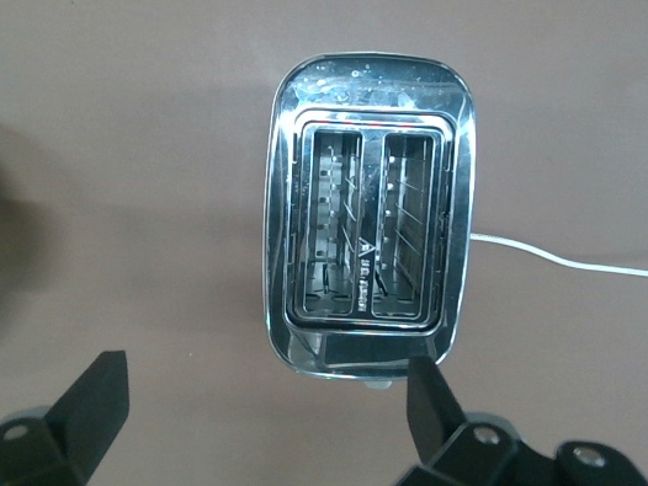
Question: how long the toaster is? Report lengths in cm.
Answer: Around 24.7 cm

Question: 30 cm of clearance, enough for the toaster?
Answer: Yes

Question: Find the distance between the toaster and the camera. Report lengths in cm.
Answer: Around 35.8 cm

